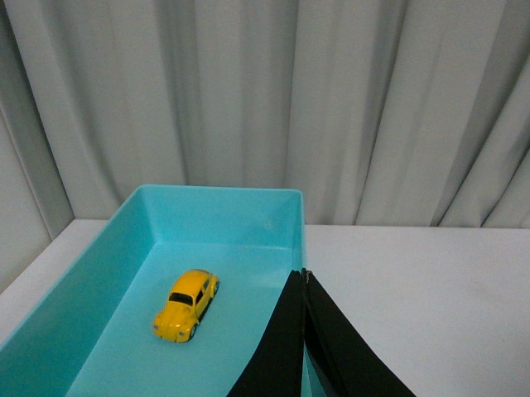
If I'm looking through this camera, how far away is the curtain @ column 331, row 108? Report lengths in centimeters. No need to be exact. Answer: 46 cm
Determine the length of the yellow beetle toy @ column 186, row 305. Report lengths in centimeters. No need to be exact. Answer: 9 cm
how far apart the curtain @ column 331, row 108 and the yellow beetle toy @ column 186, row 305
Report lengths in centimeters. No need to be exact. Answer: 32 cm
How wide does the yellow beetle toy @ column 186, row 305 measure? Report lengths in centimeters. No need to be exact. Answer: 4 cm
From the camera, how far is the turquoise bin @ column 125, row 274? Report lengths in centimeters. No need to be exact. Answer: 44 cm
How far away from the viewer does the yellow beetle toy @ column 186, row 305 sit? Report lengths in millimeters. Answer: 378 mm
